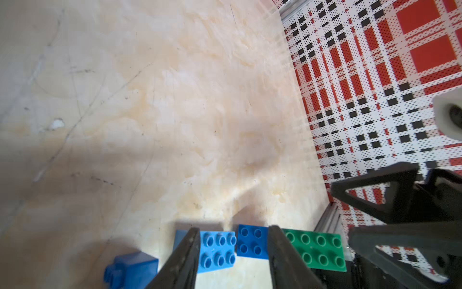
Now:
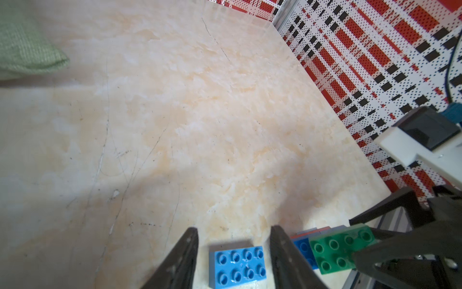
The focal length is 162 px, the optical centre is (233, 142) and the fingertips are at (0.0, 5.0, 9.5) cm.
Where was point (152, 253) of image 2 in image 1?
[102, 221]
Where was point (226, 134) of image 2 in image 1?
[218, 102]
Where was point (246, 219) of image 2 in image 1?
[221, 200]
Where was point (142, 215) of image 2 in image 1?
[96, 167]
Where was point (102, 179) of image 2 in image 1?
[35, 94]
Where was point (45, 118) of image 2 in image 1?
out of view
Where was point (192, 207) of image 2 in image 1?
[166, 173]
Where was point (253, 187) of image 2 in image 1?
[233, 169]
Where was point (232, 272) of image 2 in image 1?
[203, 256]
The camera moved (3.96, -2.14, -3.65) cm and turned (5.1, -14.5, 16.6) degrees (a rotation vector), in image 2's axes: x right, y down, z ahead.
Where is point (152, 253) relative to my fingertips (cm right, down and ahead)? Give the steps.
Match in image 1: (102, 221)
Lens distortion: small
With the camera's turn undone = (102, 221) rotated by (-5.1, 14.5, -16.6) degrees = (180, 254)
Shift in x = 180 - 152 = 28 px
Pixels from centre = 180 - 233 = -53 px
Depth = (focal length × move right - pixels from centre × move ahead) / shift = (162 × 3.96 - (-53) × (-3.65)) / 28 = (641.52 - 193.45) / 28 = 448.07 / 28 = 16.0 cm
Right of the camera ≈ -8.0 cm
Down from the camera ≈ 10.3 cm
From the fingertips = (right, down, depth) - fingertips = (-8.0, 10.3, 16.0) - (0.0, 5.0, 9.5) = (-8.0, 5.3, 6.5) cm
If I closed now, would that point be between the fingertips? no
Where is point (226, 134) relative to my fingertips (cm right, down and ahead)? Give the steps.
Match in image 1: (218, 102)
Lens distortion: small
With the camera's turn undone = (218, 102) rotated by (-5.1, 14.5, -16.6) degrees = (250, 117)
Shift in x = 250 - 226 = 24 px
Pixels from centre = 250 - 233 = 17 px
Depth = (focal length × move right - pixels from centre × move ahead) / shift = (162 × 3.96 - 17 × (-3.65)) / 24 = (641.52 - (-62.05)) / 24 = 703.57 / 24 = 29.3 cm
Right of the camera = (x - centre x) × depth / focal length = (226 - 233) × 29.3 / 162 = -1.3 cm
Down from the camera = (y - centre y) × depth / focal length = (134 - 142) × 29.3 / 162 = -1.4 cm
From the fingertips = (right, down, depth) - fingertips = (-1.3, -1.4, 29.3) - (0.0, 5.0, 9.5) = (-1.3, -6.4, 19.8) cm
If I closed now, would that point be between the fingertips? no
